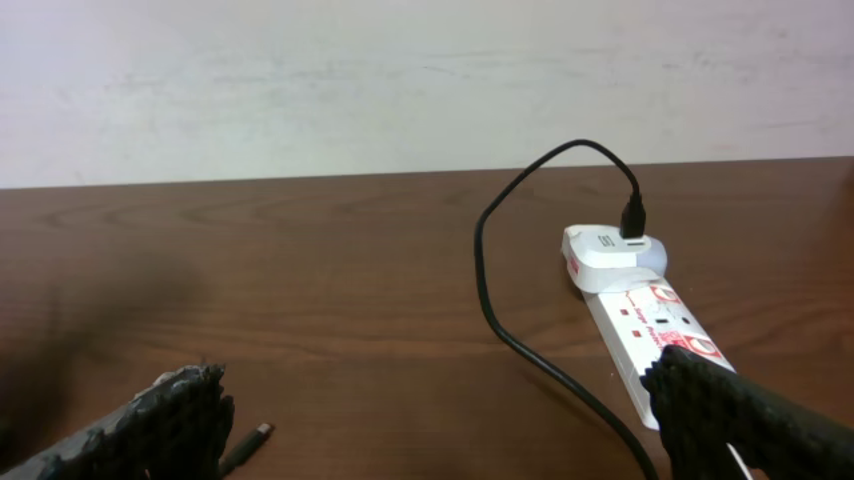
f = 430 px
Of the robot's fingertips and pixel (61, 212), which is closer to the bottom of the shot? The robot's fingertips.
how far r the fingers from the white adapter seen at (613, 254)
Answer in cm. Approx. 26.4 cm.
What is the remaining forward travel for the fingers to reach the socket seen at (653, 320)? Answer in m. Approx. 0.173 m.
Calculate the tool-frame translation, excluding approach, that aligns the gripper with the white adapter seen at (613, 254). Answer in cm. Right 13.8 cm and down 7.1 cm.
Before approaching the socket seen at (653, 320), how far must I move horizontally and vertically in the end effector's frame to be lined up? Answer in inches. Right 6.1 in and down 4.0 in.
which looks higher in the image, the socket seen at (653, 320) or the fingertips The socket seen at (653, 320).
